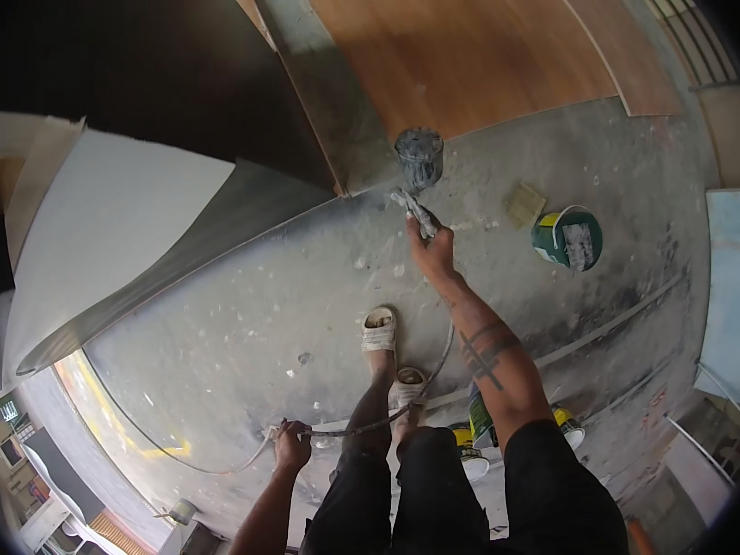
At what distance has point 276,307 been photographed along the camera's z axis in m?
0.94

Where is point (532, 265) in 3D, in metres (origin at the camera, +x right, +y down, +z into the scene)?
(0.557, -0.040, 0.861)

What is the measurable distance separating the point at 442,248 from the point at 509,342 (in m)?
0.20

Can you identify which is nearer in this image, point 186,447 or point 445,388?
point 445,388

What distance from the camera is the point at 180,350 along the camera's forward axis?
3.266ft

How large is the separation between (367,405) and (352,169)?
0.69 metres

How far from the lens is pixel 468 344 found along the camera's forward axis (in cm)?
41.1

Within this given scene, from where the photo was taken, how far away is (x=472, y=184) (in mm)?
832

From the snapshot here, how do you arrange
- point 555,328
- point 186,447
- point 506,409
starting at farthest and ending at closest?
1. point 186,447
2. point 555,328
3. point 506,409

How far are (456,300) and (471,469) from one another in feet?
2.54

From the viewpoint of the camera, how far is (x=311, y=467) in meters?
1.07

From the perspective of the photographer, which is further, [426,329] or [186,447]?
[186,447]

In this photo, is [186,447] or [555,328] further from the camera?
[186,447]

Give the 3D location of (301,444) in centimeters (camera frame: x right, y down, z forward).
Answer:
(-14.6, 36.6, 53.0)

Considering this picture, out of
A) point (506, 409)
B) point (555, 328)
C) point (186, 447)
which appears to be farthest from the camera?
point (186, 447)

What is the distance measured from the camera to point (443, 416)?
3.257 ft

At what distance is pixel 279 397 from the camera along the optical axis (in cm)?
101.9

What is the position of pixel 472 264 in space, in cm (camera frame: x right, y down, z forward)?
(33.6, -4.2, 88.7)

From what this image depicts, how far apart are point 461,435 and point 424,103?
1.20m

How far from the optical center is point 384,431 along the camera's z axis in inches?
24.74

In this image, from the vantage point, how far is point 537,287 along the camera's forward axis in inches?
34.41

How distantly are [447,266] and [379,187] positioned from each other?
0.45 meters

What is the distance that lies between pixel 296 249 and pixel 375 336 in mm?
377
